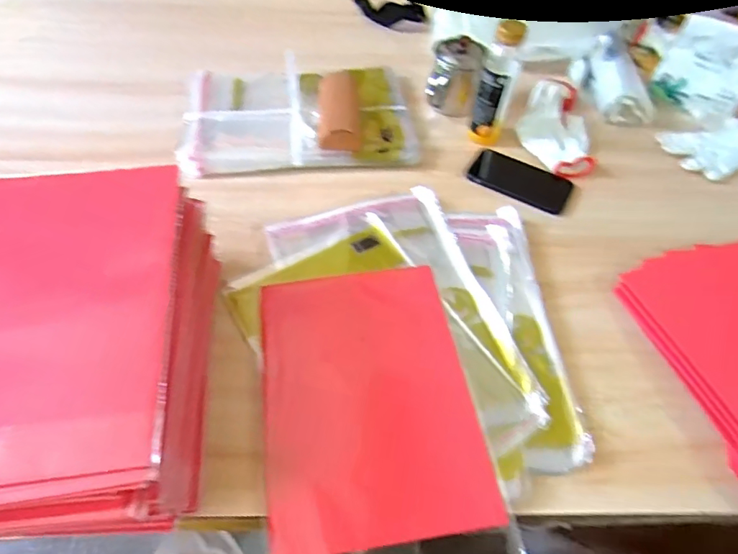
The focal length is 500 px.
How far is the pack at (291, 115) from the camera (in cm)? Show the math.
Edge pixels: (175, 153), (418, 138)
Physical size ≈ 38.0 cm
Size in pixels = √((418 - 175)² + (153 - 138)²) = 243 px
Depth = focal length · physical size / size in pixels = 500 · 38.0 / 243 = 78.2 cm
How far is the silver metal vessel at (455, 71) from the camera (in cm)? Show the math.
Edge pixels: (465, 35), (444, 115)
Physical size ≈ 13.4 cm
Size in pixels = √((465 - 444)² + (115 - 35)²) = 83 px
Depth = focal length · physical size / size in pixels = 500 · 13.4 / 83 = 80.7 cm
